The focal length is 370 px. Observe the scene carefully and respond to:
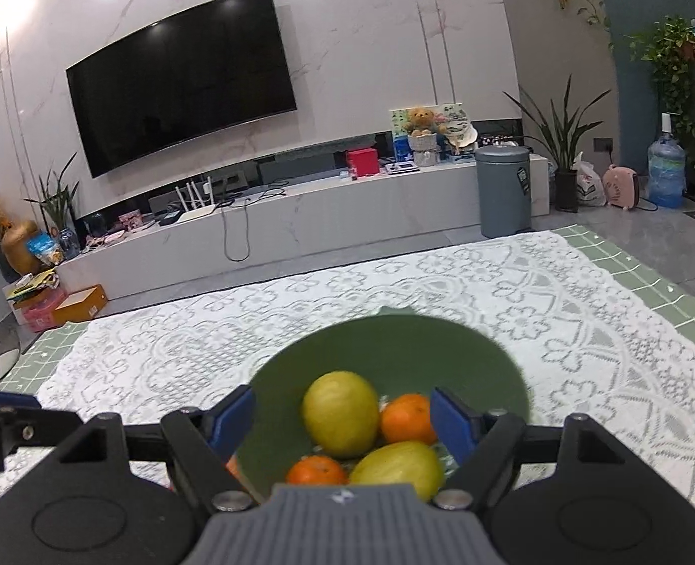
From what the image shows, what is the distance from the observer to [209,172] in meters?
1.845

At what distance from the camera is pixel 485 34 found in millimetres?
1579

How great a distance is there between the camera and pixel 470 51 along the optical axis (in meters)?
1.627

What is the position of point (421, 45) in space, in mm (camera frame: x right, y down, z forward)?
(372, -1209, 1613)

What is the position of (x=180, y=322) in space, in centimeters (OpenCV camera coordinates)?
(-26.5, 6.1, 55.4)

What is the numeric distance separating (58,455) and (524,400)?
0.743 ft

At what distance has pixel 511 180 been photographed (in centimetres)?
144.7

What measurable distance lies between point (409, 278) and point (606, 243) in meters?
0.353

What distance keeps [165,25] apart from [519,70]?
1854mm

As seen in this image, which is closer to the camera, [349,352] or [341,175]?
[349,352]

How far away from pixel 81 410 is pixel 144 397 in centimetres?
10.9

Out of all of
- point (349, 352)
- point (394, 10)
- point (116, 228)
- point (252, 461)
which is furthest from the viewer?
point (116, 228)

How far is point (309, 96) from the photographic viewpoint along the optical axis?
1.709 metres

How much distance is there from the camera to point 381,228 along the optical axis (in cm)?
176.1

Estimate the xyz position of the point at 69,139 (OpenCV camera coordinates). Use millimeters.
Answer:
(-1620, -869, 1643)

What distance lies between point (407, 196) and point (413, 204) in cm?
4.9

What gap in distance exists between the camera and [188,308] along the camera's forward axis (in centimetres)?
59.2

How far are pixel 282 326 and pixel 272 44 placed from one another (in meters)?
1.596

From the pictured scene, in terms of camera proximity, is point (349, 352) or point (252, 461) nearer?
point (252, 461)

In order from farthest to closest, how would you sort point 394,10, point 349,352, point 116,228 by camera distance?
point 116,228 → point 394,10 → point 349,352

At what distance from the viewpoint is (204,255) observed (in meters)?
1.775

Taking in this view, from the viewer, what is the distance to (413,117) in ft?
5.704
